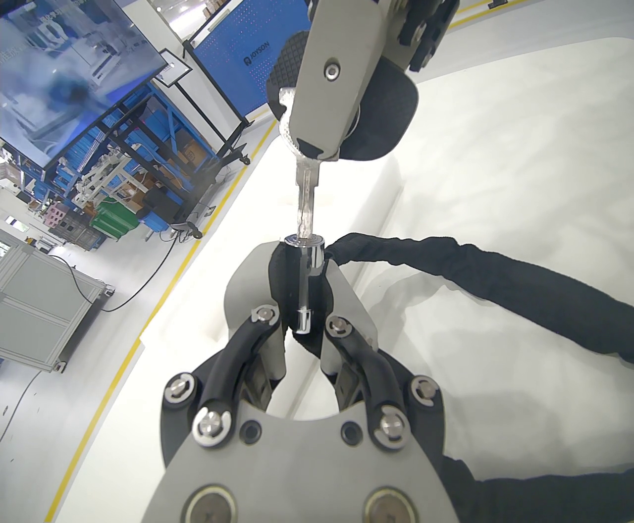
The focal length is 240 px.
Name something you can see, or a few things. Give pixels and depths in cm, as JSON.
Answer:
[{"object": "key", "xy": [307, 203], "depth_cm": 10.5}, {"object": "lock", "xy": [303, 282], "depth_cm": 11.3}, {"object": "keyhole", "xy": [302, 241], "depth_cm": 11.2}]

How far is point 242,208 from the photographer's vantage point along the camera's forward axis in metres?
0.358

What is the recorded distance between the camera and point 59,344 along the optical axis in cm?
207.1

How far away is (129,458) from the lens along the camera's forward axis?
24.3 centimetres

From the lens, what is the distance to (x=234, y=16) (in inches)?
90.52

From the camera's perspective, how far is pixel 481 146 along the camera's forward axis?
0.814 feet

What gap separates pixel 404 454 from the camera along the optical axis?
0.054 m

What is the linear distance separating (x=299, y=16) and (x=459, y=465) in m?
3.240

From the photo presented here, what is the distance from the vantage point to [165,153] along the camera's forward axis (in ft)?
7.729

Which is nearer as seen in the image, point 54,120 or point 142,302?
point 54,120

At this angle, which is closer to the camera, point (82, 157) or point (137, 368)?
point (137, 368)

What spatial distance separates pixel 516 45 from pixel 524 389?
2.143 meters

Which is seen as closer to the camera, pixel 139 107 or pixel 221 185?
pixel 139 107

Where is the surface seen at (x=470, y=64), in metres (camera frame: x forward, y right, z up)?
(1.384, 1.061, 1.273)

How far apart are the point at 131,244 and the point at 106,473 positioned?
3.734m

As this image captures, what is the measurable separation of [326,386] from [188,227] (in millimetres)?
2094

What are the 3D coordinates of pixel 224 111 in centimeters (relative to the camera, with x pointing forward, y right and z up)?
(310.8, -106.3, 207.1)

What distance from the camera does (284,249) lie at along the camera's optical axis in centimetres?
11.5
